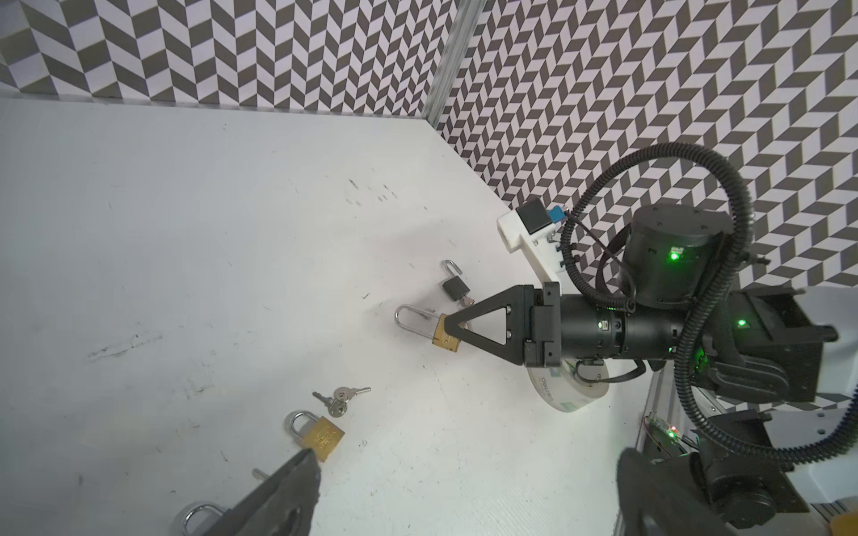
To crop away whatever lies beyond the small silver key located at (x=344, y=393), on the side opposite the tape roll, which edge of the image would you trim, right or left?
left
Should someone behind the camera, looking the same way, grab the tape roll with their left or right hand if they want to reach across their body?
left
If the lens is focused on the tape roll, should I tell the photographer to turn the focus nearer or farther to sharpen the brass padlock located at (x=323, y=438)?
nearer
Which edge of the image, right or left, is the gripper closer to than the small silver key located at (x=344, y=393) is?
right
